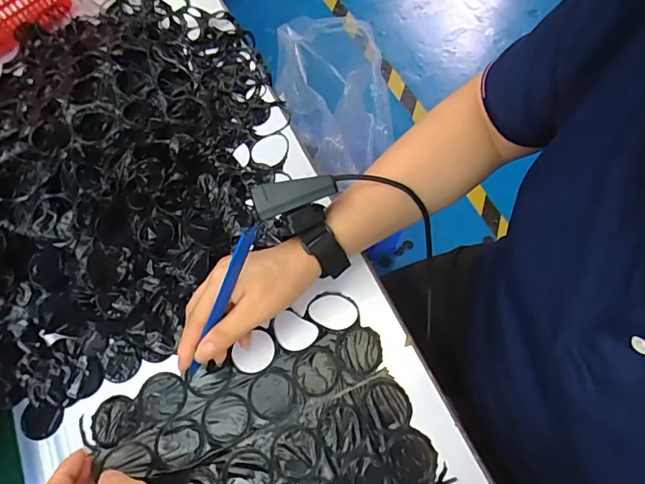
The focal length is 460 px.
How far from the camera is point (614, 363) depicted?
0.238 meters

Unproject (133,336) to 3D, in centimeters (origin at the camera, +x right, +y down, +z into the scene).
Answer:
(-16.9, 8.5, 41.3)

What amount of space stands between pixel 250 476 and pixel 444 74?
1349mm

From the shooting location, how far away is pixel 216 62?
0.537m

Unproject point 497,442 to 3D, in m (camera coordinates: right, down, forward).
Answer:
(0.172, 0.197, 0.453)

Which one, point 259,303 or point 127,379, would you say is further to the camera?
point 127,379

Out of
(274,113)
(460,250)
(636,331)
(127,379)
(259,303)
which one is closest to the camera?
(636,331)

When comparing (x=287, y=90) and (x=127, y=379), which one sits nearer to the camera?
(x=127, y=379)

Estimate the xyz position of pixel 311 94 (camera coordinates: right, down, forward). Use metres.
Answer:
(-0.022, -0.292, 0.913)

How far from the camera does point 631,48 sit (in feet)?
0.772

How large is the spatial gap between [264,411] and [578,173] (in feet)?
0.971

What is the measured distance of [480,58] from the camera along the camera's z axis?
1.464 m

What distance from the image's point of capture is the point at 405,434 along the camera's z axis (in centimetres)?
37.9

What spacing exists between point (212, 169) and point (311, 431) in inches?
10.57

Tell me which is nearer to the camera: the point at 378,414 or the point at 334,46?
the point at 378,414

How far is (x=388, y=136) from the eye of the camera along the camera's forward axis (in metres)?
0.859

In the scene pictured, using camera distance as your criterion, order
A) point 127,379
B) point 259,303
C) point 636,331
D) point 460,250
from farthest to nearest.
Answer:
point 460,250 → point 127,379 → point 259,303 → point 636,331

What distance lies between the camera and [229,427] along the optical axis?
386mm

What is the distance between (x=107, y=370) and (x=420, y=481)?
282 mm

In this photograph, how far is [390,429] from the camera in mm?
381

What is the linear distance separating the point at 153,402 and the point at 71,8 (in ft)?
1.626

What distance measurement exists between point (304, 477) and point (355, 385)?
0.083 metres

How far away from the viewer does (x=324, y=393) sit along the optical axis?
0.394m
